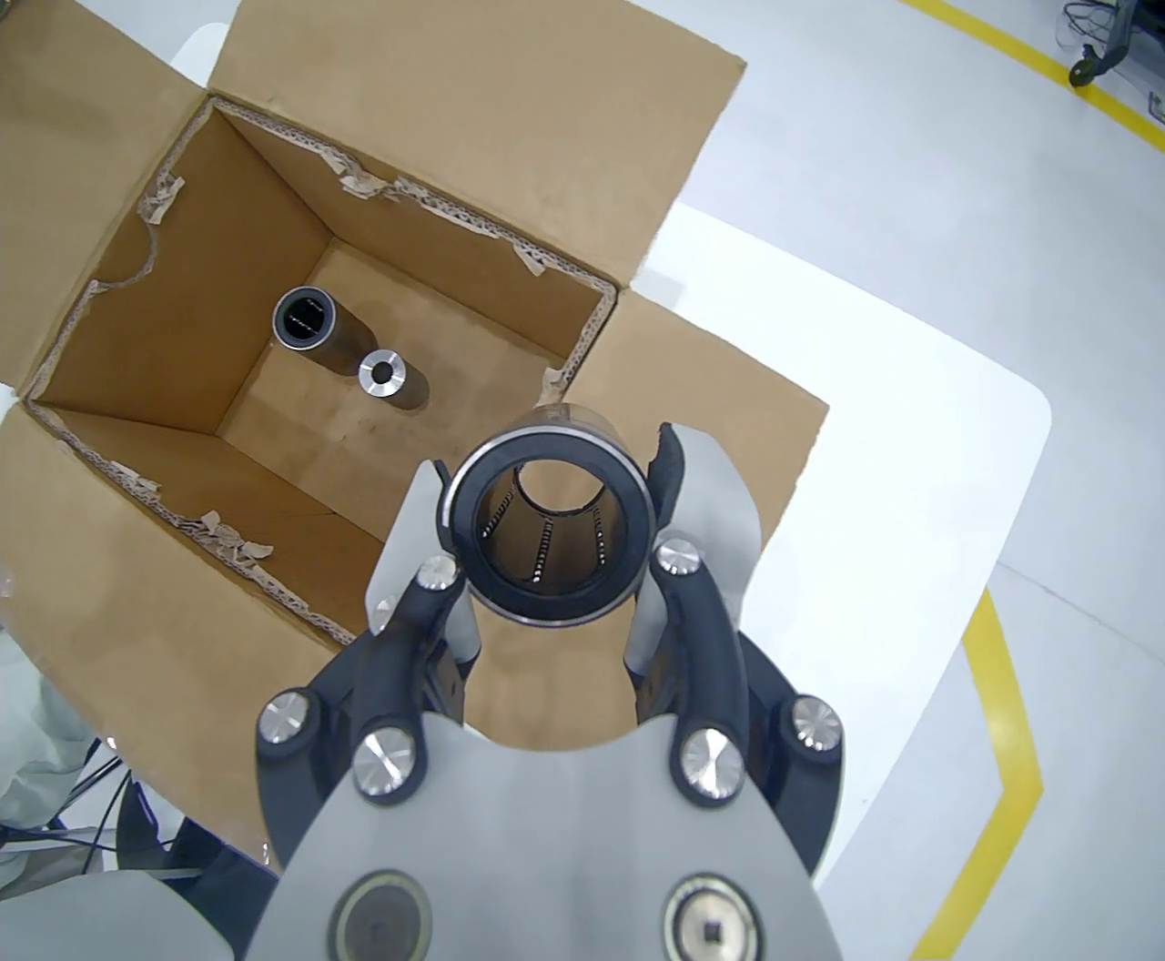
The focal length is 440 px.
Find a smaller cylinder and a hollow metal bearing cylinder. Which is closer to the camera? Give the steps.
Smaller cylinder: pixel (386, 375), depth ≈ 34.8 cm
Hollow metal bearing cylinder: pixel (523, 559), depth ≈ 11.2 cm
Comparison: 11.2 < 34.8
Closer: hollow metal bearing cylinder
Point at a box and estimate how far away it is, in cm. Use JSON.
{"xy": [475, 175], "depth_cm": 22.5}
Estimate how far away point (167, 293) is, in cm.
29.6
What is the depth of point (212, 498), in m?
0.276
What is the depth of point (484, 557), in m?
0.100
